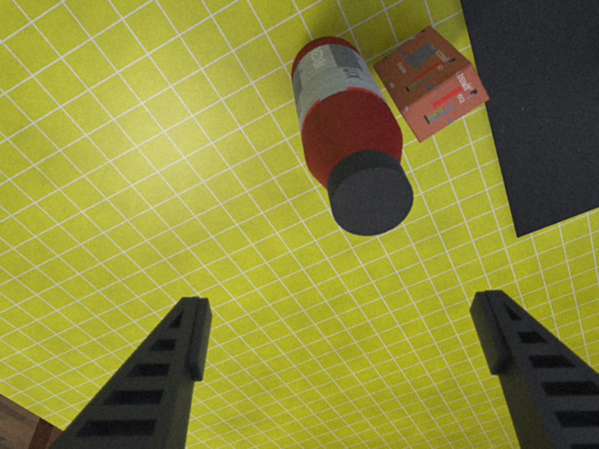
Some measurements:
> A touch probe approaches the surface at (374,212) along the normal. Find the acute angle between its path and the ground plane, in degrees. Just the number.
90
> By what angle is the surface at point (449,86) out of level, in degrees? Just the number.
1
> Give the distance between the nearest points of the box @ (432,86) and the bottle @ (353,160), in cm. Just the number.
0.5
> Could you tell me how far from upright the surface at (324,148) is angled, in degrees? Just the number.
17
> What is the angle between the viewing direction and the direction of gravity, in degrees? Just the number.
37
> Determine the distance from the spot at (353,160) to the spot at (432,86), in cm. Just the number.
7.9
